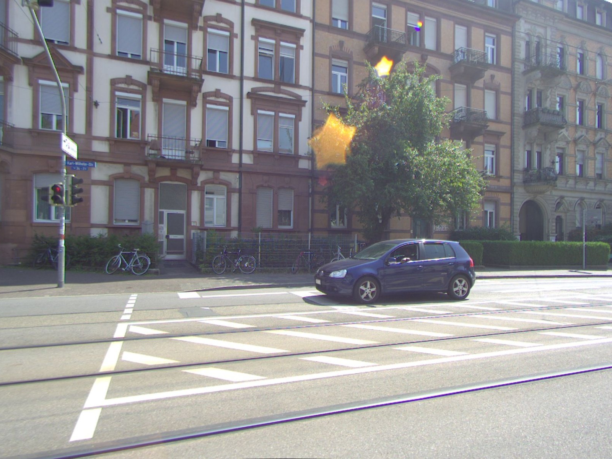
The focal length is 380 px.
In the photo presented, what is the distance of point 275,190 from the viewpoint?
19523 millimetres

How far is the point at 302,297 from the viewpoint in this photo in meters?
9.19

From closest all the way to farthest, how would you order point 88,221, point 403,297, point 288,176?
point 403,297 < point 88,221 < point 288,176

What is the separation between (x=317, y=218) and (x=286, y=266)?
6318mm

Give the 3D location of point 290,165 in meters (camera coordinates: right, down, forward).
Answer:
(-0.82, -3.24, 19.81)

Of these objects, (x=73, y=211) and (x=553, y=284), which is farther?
(x=73, y=211)

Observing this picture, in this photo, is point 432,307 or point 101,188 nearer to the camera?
point 432,307

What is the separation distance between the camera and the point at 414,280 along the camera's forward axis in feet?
29.9

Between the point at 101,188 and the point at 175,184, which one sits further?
the point at 175,184

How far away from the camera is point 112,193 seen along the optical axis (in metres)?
16.7

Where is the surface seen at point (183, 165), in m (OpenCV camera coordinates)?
(-5.84, -2.96, 17.75)

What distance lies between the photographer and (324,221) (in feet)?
68.2

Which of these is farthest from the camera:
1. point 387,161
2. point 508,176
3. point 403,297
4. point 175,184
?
point 508,176

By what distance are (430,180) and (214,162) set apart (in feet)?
33.0

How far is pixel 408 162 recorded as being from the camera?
49.2ft

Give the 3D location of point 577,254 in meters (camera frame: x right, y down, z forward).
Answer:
(14.11, 1.24, 20.33)

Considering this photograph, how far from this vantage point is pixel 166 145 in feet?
57.9

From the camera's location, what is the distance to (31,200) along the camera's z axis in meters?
15.3

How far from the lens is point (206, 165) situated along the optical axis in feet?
59.4

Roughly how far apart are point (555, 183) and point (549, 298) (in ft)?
73.8

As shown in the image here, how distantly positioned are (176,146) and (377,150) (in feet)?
30.8

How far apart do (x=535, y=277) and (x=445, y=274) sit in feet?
26.2

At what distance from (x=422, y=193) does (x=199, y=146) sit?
33.9 feet
